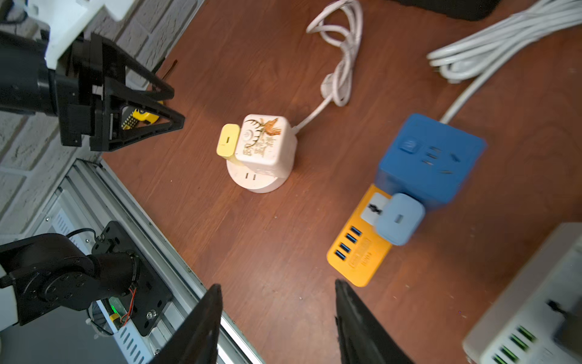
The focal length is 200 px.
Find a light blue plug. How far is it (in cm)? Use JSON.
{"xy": [397, 220], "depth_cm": 18.7}
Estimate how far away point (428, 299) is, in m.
0.224
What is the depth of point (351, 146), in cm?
28.6
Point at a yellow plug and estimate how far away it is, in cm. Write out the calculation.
Pixel: (228, 140)
Endpoints: (227, 124), (229, 160)
Size in the image = √((229 − 227)² + (160 − 124)²) = 36 px
Real size ≈ 4.6 cm
Depth = focal length × real size / size in the image = 200 × 4.6 / 36 = 25.6 cm
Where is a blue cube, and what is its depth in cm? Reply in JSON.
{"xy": [431, 158], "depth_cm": 17.6}
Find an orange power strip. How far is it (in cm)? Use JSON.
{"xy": [355, 252], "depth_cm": 22.8}
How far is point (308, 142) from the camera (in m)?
0.306
